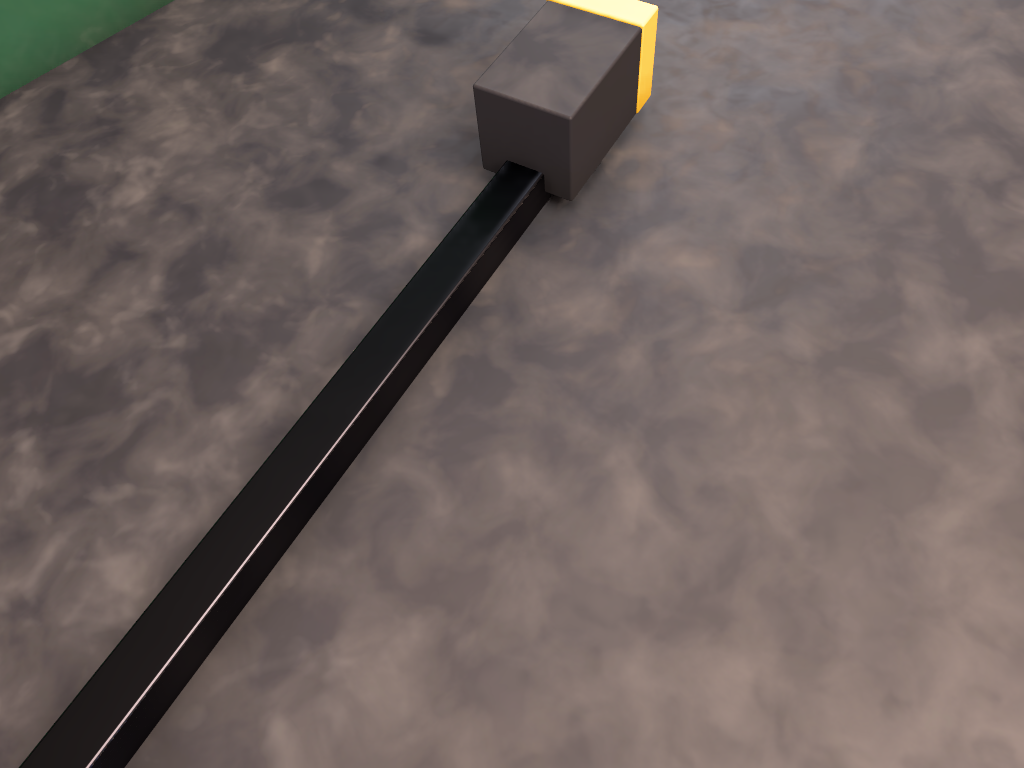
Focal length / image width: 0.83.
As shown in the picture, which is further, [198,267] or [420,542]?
[198,267]

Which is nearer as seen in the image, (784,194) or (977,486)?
(977,486)

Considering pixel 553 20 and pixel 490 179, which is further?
pixel 490 179

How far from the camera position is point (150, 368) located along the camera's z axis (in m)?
0.545

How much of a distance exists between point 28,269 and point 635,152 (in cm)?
43.7

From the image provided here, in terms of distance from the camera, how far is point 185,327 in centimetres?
56.1

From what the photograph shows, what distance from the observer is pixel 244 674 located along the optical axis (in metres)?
0.437

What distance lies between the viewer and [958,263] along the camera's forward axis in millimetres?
547

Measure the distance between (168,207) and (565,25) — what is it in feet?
1.017

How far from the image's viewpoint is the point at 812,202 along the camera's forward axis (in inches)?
22.96

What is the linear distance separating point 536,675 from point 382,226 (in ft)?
1.062

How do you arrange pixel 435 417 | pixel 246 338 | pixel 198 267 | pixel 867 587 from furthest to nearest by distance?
pixel 198 267, pixel 246 338, pixel 435 417, pixel 867 587

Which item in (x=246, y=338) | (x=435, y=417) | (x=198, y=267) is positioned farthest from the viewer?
(x=198, y=267)

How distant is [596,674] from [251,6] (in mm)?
633

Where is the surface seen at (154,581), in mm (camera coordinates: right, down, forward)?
(-195, 108, 468)

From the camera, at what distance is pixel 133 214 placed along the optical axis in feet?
2.033

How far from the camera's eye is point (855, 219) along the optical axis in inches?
22.54

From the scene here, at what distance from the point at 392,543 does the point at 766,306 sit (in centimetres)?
27.3

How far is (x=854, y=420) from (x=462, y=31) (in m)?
0.449

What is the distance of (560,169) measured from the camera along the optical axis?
1.840 feet

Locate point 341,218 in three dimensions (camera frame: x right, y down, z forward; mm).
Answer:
(-120, -117, 604)

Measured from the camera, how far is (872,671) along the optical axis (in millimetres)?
418

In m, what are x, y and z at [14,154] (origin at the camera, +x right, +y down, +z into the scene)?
(-0.386, -0.178, 0.663)
